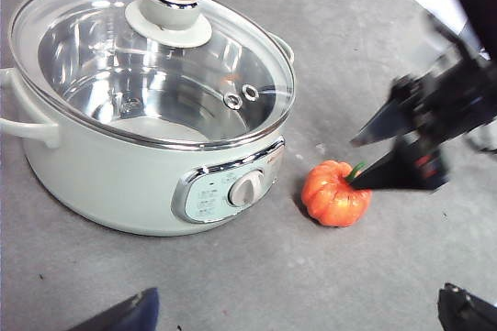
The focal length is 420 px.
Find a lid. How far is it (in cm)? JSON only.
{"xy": [180, 104], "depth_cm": 48.9}
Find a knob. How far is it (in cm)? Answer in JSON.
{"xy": [245, 192], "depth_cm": 39.1}
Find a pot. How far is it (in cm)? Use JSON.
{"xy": [150, 81], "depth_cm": 46.4}
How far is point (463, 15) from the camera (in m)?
0.319
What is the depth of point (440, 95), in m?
0.374
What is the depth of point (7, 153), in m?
0.432
